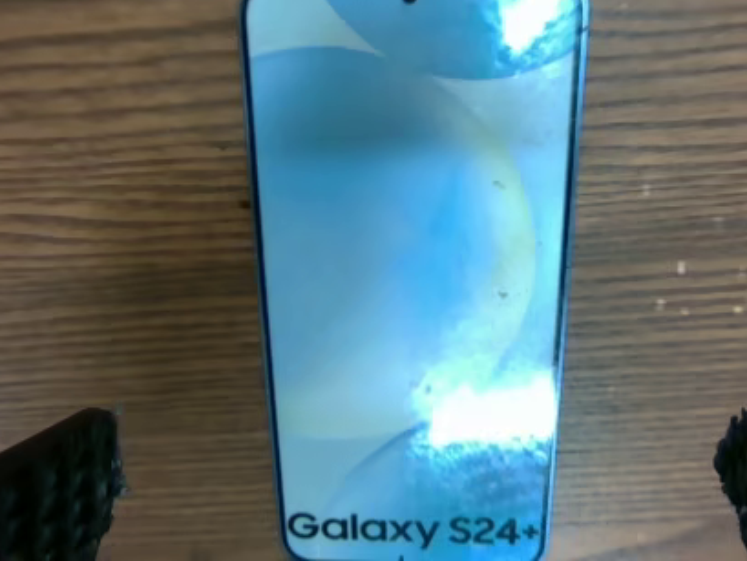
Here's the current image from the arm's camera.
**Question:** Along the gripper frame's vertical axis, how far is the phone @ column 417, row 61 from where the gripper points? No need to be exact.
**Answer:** 5 centimetres up.

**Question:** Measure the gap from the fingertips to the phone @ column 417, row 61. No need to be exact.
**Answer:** Approximately 8 centimetres.

